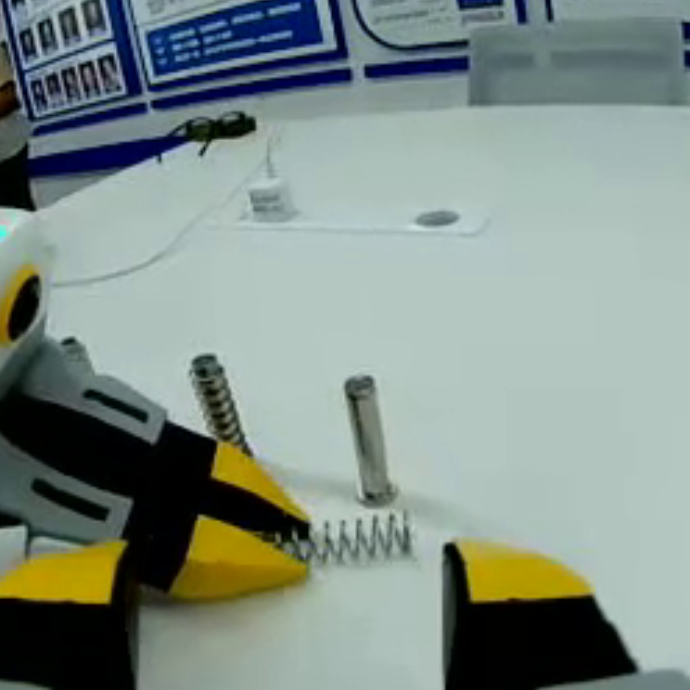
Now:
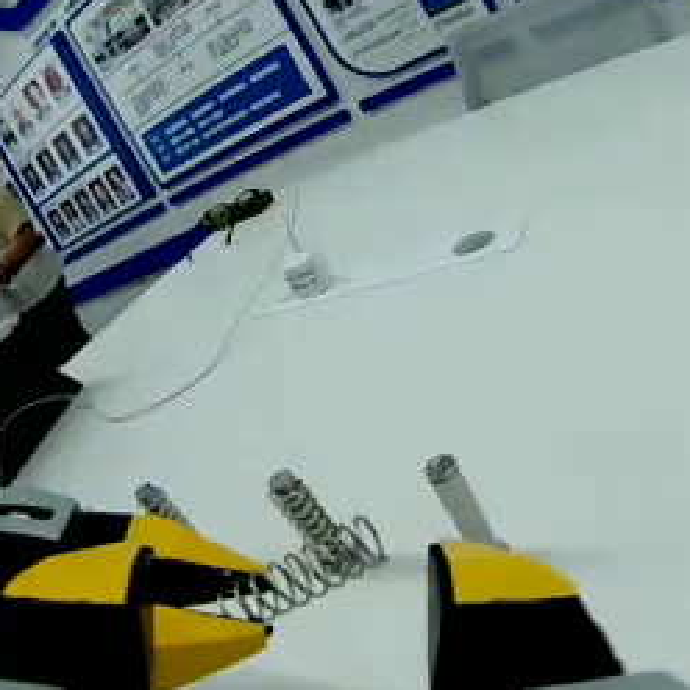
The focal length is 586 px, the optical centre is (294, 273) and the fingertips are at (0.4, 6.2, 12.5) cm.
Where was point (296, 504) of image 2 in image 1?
[212, 388]
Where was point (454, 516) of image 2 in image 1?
[362, 434]
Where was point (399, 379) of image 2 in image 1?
[335, 314]
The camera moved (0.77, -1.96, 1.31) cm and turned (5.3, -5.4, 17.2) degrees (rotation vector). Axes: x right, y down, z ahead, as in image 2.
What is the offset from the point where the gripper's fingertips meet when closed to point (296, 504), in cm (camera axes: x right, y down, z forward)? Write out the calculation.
In image 1: (212, 388)
Lens distortion: too large to triangulate
Depth ~ 23.0 cm
Right of the camera ~ 0.1 cm
Down from the camera ~ 9.6 cm
From the fingertips = (right, down, depth) - fingertips = (0.1, 9.6, 23.0) - (0.4, 6.2, 12.5) = (-0.3, 3.4, 10.5) cm
Between the fingers? no
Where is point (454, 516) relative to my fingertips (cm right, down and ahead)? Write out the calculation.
In image 1: (362, 434)
Lens distortion: too large to triangulate
Depth ~ 19.2 cm
Right of the camera ~ 5.7 cm
Down from the camera ~ 8.7 cm
From the fingertips = (right, down, depth) - fingertips = (5.7, 8.7, 19.2) - (0.4, 6.2, 12.5) = (5.3, 2.5, 6.7) cm
Between the fingers? no
